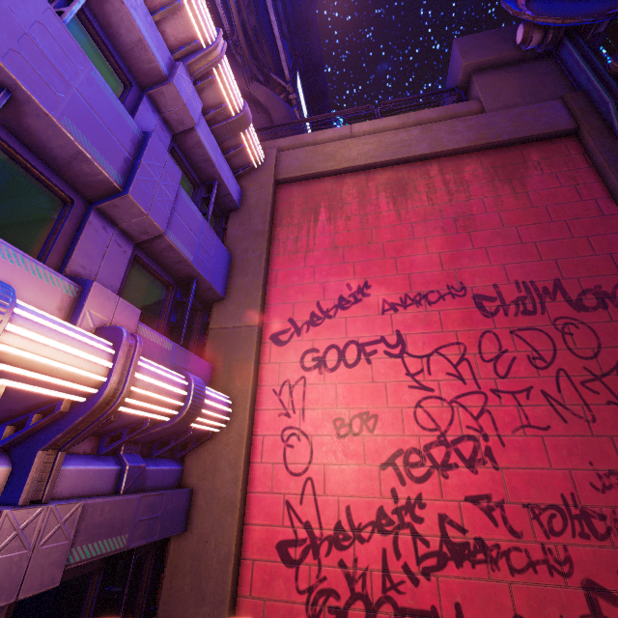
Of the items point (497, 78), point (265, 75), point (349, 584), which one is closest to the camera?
point (349, 584)

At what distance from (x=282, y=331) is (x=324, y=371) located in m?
1.41

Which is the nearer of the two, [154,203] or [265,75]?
[154,203]

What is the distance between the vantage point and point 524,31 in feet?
29.1

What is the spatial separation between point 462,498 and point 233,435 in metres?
4.18

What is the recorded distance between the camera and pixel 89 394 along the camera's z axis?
3.41 meters

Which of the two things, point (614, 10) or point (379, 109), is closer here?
point (614, 10)

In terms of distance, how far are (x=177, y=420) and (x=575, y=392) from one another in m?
6.76

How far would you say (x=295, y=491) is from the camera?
5.68 metres

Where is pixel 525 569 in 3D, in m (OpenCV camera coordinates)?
(3.21, 3.85, 4.57)

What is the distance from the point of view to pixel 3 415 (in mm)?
3184

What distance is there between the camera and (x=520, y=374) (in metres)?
5.75

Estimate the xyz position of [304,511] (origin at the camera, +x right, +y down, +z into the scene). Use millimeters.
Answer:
(-78, 3608, 5512)

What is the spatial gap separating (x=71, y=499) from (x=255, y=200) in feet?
25.3

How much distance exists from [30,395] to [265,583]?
15.6ft

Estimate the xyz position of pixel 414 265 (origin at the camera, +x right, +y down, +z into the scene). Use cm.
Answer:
(249, -103, 727)

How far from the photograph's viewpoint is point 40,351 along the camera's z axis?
111 inches

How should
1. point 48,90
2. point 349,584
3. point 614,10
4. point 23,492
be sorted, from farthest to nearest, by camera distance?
1. point 614,10
2. point 349,584
3. point 48,90
4. point 23,492

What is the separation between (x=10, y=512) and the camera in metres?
2.84

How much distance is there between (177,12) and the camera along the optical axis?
20.8ft

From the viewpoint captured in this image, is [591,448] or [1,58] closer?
[1,58]

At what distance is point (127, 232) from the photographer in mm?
5148

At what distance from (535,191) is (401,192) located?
10.2ft
